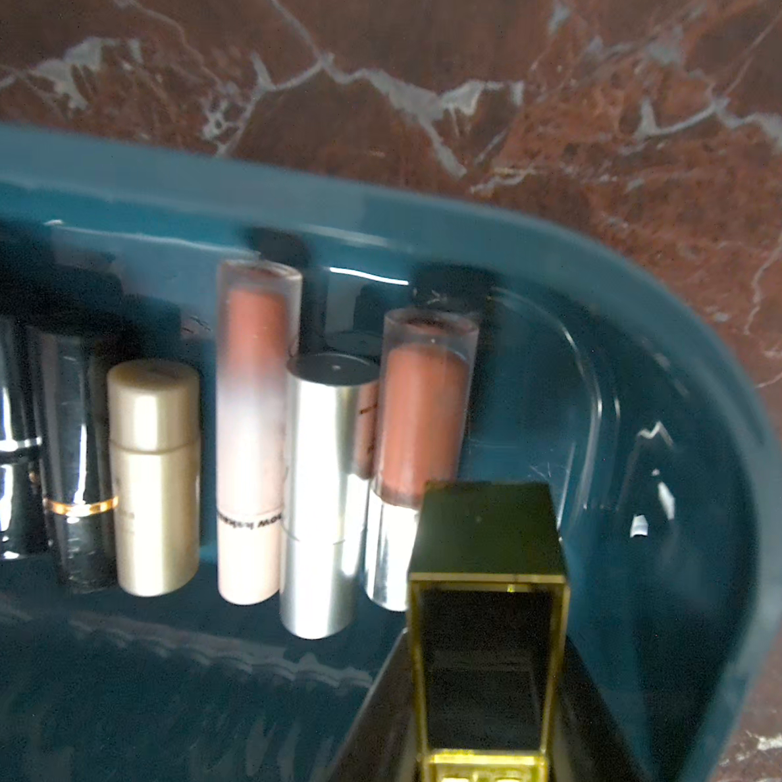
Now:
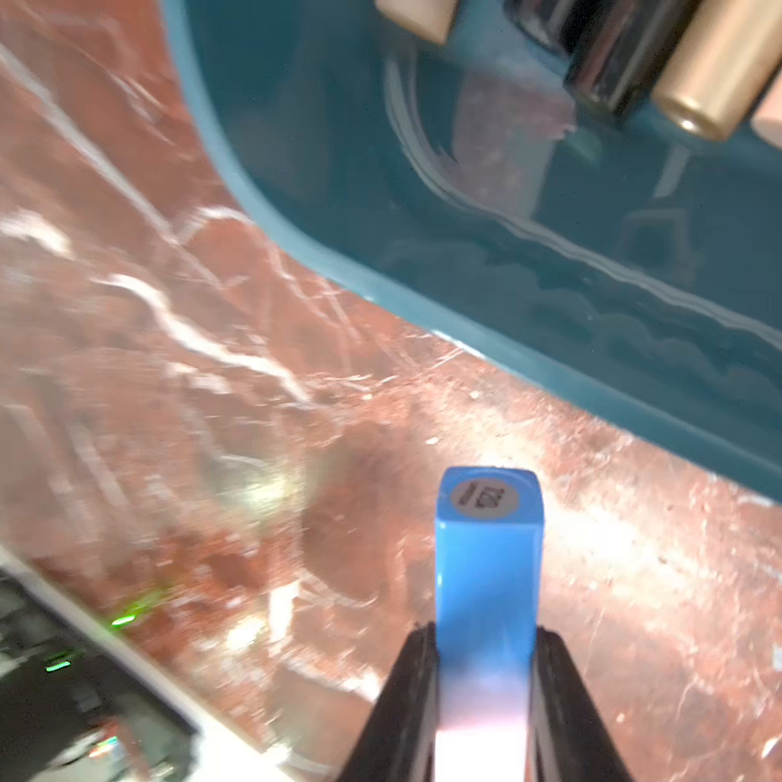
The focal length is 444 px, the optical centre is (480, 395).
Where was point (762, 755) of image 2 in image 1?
out of view
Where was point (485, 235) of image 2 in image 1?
[67, 630]
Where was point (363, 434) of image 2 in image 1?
hidden
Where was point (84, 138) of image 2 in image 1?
out of view
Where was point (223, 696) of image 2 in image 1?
out of view
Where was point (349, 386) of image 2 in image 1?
hidden
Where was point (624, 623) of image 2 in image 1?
out of view
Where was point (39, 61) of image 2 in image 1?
out of view
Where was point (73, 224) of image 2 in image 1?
out of view
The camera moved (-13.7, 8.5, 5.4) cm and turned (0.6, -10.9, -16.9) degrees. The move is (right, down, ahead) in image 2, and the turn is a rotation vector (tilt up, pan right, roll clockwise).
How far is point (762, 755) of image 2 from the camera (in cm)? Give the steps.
Match in image 1: out of view, so can't triangulate
Depth by eye ≈ 15.6 cm
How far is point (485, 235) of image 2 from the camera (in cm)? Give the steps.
Match in image 1: (67, 630)
Lens distortion: small, but non-square pixels can throw off triangulation
Depth by eye ≈ 13.6 cm
